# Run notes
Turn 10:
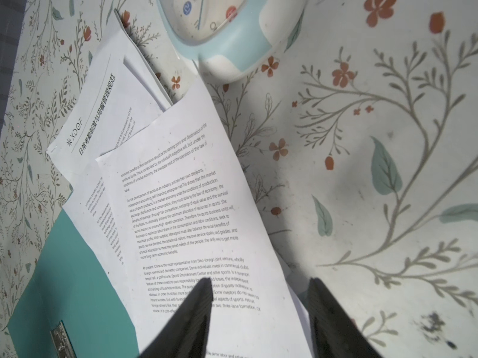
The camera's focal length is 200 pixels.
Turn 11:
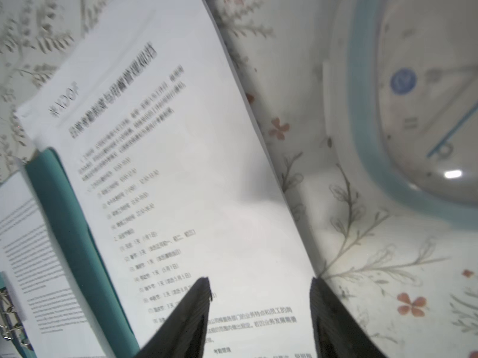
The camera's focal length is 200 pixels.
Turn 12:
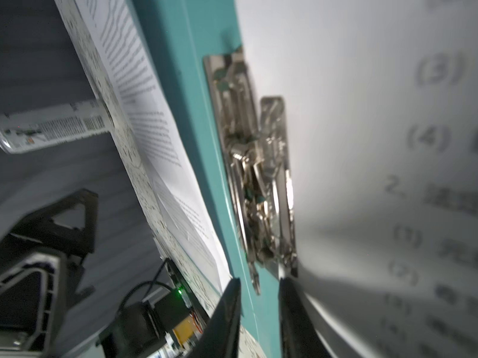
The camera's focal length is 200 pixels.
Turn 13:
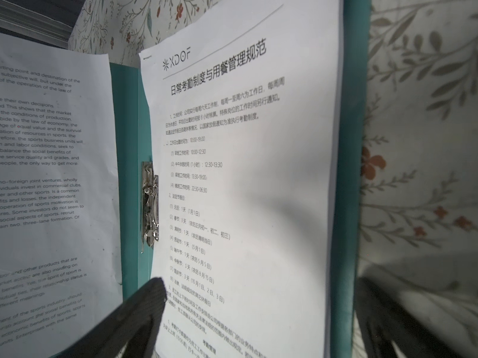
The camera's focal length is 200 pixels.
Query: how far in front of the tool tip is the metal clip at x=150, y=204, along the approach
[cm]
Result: 12.3 cm ahead.
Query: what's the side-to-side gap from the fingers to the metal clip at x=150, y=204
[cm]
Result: From here, 11.8 cm left.
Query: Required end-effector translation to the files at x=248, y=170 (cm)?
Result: Estimate: 0.6 cm left, 3.4 cm up and 5.1 cm forward.
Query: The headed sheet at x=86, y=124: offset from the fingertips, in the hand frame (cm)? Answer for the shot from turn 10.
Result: That's 21.5 cm left, 2.7 cm up and 19.3 cm forward.
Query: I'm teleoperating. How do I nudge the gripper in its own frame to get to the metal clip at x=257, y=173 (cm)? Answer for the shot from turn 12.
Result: 0.0 cm left, 5.4 cm up and 0.5 cm forward.
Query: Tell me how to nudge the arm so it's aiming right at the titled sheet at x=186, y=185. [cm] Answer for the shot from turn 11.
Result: Move 5.1 cm left and 1.6 cm up.
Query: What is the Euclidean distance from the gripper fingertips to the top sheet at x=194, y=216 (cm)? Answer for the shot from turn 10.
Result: 10.5 cm.
